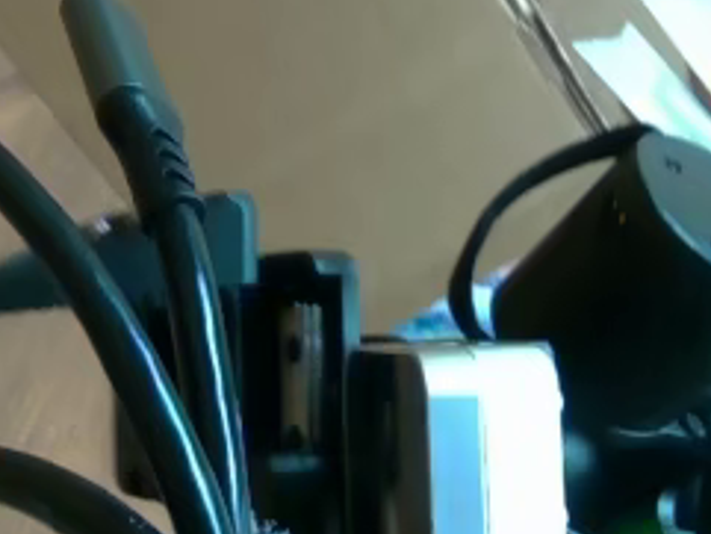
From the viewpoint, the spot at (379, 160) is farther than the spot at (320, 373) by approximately 75.2 cm.
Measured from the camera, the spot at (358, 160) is 96.1 cm away.
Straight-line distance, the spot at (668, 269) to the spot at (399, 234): 77.3 cm.
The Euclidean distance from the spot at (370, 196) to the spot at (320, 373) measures 77.6 cm.
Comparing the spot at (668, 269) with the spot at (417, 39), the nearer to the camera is the spot at (668, 269).
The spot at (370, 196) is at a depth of 98.0 cm.
